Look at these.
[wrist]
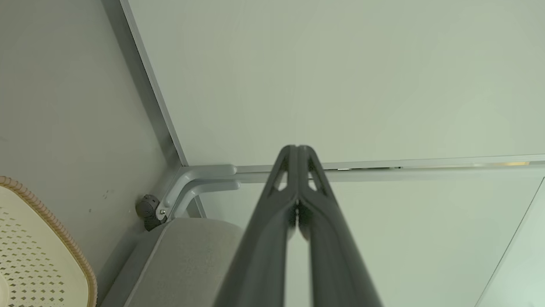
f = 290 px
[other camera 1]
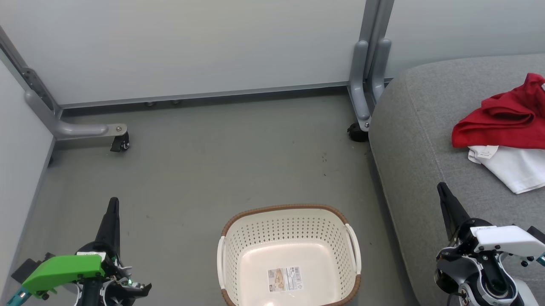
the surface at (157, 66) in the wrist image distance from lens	764mm
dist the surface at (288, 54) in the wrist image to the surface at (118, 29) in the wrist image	459mm
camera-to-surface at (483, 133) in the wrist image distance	773mm
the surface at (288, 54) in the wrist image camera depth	703mm
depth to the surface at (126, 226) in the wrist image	777mm
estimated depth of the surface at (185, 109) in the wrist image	835mm
